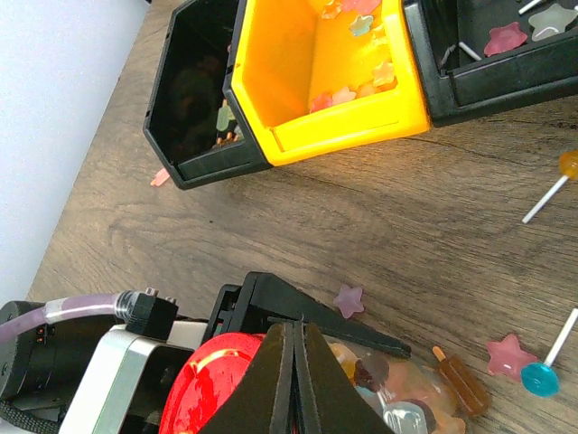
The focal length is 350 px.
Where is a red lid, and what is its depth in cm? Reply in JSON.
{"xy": [215, 368], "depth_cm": 11.2}
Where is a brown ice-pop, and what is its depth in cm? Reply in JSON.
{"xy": [474, 400], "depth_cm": 17.1}
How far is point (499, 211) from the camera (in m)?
0.193
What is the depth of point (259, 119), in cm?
25.4
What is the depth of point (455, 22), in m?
0.236
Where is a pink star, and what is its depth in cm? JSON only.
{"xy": [508, 357], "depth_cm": 17.0}
